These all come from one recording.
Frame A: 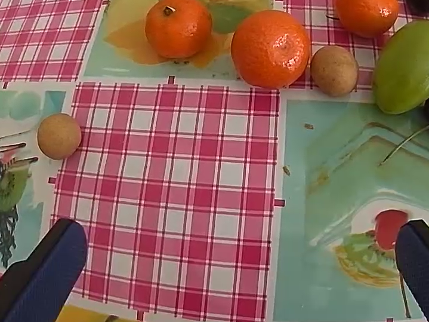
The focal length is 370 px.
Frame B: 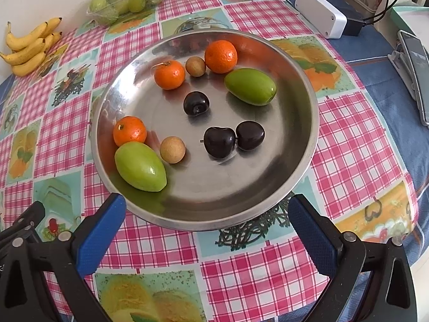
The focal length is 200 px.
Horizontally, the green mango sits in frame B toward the left.
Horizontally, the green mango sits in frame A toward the right.
